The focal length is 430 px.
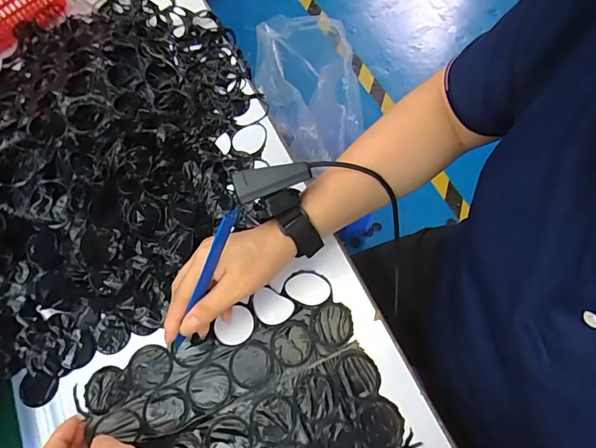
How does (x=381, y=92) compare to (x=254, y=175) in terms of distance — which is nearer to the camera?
(x=254, y=175)

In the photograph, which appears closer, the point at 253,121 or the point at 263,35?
the point at 253,121

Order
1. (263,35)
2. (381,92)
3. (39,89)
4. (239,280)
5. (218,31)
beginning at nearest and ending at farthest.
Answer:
(239,280) → (39,89) → (218,31) → (263,35) → (381,92)

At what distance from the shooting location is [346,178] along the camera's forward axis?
0.393m

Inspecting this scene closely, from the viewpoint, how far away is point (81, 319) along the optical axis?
1.370 ft

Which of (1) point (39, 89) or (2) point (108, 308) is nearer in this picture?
(2) point (108, 308)

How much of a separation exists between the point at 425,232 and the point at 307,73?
551 millimetres

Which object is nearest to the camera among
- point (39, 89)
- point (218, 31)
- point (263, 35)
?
point (39, 89)

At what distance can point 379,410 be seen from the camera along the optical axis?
0.376 metres

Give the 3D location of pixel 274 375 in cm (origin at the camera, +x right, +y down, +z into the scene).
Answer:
(-2.2, 13.9, 39.1)

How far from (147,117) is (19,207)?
159 millimetres

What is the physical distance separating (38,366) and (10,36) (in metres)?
0.421

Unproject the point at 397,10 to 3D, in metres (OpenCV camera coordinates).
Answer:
(0.362, -0.779, 1.555)

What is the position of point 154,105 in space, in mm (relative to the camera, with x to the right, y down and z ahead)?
(-164, -136, 490)

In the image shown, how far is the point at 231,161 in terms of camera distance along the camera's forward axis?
48.1 cm

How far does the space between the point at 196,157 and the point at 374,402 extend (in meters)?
0.308

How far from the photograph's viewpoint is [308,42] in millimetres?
923

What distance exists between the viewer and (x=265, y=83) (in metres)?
0.994

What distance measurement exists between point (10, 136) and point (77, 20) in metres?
0.194

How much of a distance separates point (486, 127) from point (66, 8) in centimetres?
56.1

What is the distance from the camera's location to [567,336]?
23.8 centimetres

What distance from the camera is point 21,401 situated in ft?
1.284

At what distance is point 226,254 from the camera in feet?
1.207
